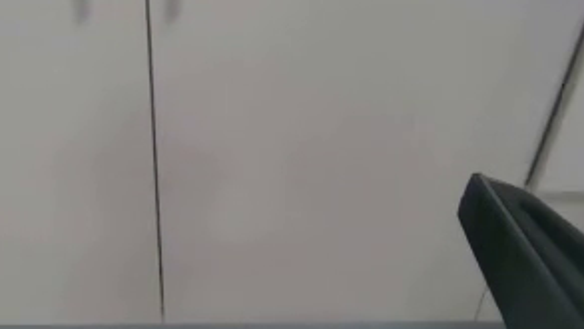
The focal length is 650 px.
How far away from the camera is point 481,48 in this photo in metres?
0.683

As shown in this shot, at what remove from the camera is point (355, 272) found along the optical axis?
2.749ft

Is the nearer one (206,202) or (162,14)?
(162,14)

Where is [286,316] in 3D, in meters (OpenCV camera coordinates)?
(-0.010, 0.202, 0.869)

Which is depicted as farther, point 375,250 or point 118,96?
point 375,250

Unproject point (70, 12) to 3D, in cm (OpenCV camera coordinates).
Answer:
(-20.6, -14.2, 59.3)

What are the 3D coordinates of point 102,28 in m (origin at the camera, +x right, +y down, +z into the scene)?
(-0.180, -0.129, 0.608)

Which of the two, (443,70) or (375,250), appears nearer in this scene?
(443,70)

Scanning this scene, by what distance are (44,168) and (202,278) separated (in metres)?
0.246

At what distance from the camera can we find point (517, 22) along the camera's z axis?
0.674 m

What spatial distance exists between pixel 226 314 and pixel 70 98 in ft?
1.206

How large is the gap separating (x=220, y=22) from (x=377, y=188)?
0.268 meters

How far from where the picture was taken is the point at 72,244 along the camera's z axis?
0.746 m

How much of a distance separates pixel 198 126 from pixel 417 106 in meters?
0.227

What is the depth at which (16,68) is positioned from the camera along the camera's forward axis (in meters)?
0.612

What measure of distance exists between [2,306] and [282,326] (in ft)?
1.228

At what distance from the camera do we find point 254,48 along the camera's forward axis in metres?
0.646

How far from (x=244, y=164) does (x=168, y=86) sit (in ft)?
0.411

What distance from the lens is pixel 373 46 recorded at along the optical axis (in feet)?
2.182

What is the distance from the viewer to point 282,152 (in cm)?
71.9

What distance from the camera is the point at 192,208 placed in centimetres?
74.4
